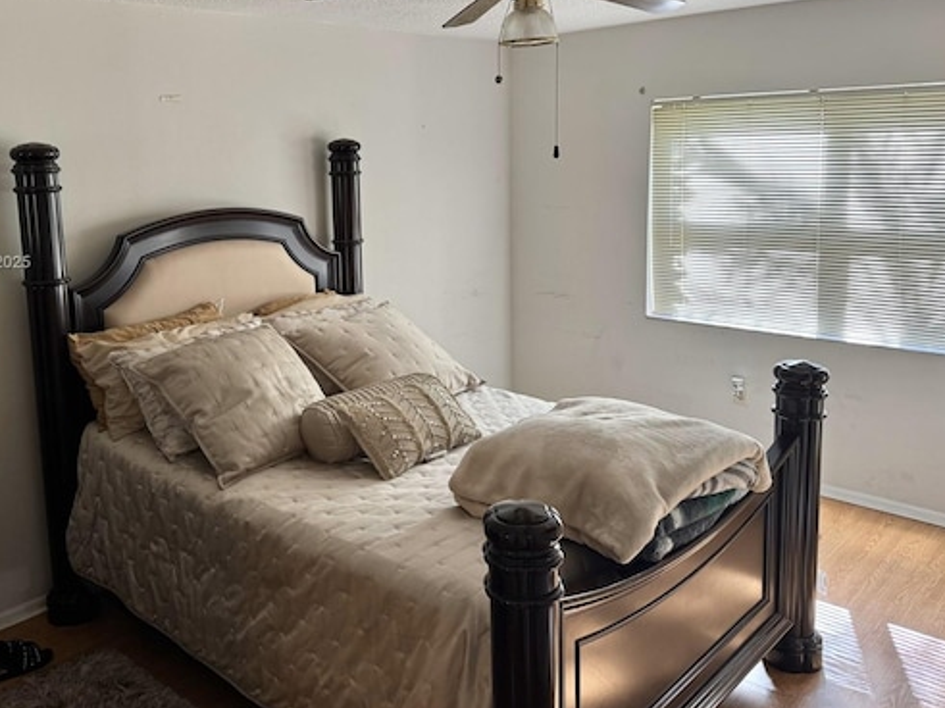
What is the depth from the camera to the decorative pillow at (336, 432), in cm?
260.4
